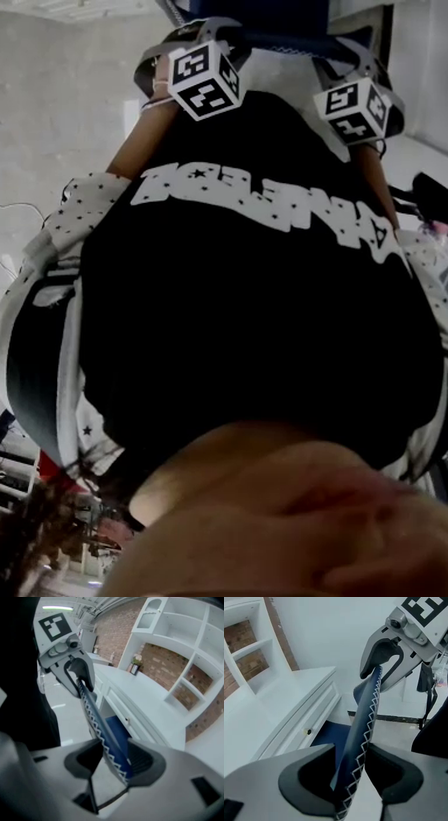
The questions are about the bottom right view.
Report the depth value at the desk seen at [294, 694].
35.0 centimetres
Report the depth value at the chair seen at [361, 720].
11.3 centimetres
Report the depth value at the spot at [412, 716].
79.7 centimetres
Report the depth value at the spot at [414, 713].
76.4 centimetres
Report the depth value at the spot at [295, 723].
30.4 centimetres
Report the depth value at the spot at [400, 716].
86.6 centimetres
